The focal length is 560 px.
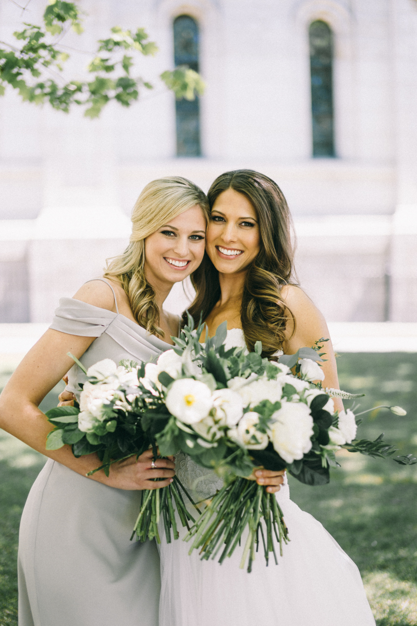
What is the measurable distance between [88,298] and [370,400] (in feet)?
19.9

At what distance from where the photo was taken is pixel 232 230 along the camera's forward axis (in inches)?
119

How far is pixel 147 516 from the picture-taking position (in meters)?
2.18

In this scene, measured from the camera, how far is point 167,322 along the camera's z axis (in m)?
3.06

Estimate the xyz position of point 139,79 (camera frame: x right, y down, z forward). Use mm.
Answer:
(-560, -1890, 4520)

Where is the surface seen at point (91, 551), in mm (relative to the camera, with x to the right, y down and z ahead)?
(-491, 999, 2342)

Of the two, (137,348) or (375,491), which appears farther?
(375,491)

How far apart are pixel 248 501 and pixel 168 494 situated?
408 mm

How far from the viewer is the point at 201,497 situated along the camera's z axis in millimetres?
2393

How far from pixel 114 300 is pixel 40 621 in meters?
1.41

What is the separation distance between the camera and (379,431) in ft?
23.5

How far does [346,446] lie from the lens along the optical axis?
1.91 metres

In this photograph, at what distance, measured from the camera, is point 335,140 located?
1304 centimetres

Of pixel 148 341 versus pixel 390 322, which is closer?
pixel 148 341

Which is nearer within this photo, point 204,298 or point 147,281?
point 147,281

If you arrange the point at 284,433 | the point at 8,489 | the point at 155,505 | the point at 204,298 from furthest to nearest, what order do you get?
the point at 8,489
the point at 204,298
the point at 155,505
the point at 284,433

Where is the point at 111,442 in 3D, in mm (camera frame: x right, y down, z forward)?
(-332, 445, 1916)

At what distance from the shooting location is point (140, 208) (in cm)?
285

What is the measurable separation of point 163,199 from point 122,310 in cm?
61

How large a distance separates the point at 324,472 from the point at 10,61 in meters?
3.37

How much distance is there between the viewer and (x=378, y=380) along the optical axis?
27.9ft

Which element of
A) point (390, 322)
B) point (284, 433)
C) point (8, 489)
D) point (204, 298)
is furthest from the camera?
point (390, 322)

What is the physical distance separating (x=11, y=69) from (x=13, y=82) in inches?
4.4
